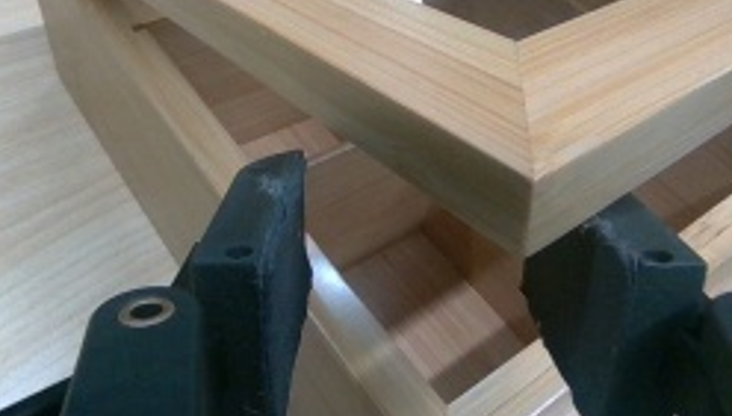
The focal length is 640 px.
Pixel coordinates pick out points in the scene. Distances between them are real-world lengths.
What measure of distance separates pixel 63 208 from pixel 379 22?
6.89 inches

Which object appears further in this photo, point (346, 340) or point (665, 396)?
point (346, 340)

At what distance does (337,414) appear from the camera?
0.15 meters

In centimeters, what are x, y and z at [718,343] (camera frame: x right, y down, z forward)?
(3.7, 1.4, 6.7)

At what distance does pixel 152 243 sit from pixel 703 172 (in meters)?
0.19

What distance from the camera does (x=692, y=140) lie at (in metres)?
0.09

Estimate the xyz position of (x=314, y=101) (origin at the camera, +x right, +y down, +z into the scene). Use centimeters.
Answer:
(-0.8, -1.6, 9.8)

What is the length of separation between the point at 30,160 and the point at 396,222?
14.2 centimetres

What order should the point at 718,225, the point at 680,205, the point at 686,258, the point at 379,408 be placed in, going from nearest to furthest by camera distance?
the point at 686,258
the point at 379,408
the point at 718,225
the point at 680,205

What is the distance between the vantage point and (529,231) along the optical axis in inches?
2.90

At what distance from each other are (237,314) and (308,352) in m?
0.07

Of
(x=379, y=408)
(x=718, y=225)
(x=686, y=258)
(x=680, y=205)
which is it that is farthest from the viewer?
(x=680, y=205)

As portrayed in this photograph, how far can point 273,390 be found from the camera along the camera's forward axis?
8.0 centimetres

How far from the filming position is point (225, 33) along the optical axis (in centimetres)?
11.8

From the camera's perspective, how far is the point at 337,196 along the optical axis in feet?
0.64

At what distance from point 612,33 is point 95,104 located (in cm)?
19.3

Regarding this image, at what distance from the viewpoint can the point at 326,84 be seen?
3.68 inches

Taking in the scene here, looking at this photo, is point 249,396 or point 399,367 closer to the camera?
point 249,396

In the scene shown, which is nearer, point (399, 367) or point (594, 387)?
point (594, 387)

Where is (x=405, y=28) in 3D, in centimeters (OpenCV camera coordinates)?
(0.6, -2.8, 9.8)

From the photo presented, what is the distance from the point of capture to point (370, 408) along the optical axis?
12.8 centimetres

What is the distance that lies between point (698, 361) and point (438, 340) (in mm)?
147

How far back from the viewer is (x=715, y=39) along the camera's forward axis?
0.09m
